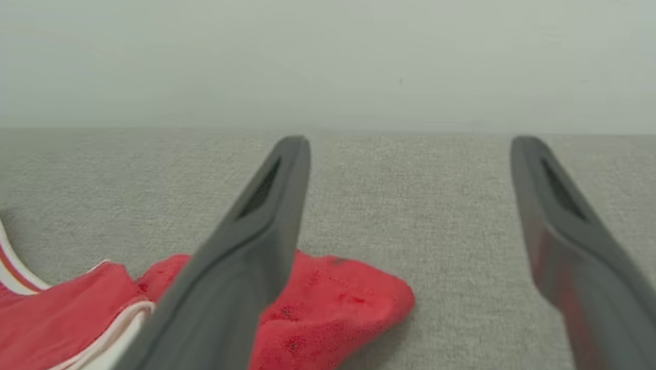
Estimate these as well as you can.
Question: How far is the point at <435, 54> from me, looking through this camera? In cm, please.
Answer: 55.1 cm

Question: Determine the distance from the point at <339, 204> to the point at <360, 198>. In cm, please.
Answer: 1.4 cm

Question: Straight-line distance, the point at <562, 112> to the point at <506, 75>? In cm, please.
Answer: 8.0 cm

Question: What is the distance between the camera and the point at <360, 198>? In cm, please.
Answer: 32.7 cm

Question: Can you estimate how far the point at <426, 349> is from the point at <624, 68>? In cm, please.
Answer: 43.7 cm

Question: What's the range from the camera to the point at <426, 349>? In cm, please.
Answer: 22.8 cm

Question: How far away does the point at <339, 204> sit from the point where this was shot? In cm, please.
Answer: 32.3 cm

